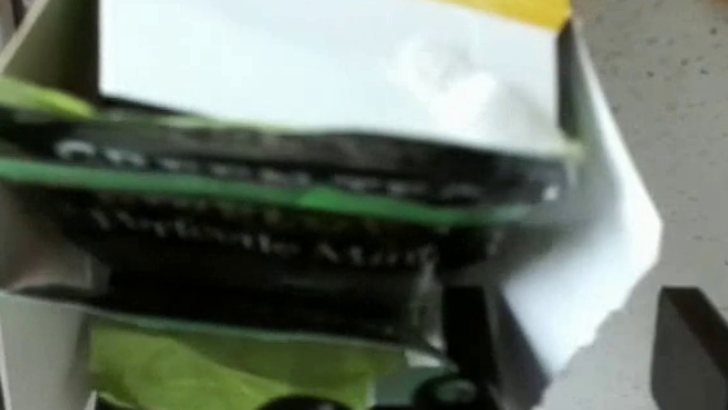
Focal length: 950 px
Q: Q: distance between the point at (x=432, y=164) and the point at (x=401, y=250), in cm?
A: 2.0 cm
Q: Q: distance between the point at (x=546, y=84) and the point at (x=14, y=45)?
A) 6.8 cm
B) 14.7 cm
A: A
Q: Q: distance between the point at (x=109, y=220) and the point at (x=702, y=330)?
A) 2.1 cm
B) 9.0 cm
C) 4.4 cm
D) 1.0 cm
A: B
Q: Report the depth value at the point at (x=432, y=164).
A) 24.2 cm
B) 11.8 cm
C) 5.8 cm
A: B
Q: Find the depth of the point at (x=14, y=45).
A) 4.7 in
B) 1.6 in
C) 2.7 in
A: A
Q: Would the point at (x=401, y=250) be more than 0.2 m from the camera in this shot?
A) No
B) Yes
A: A
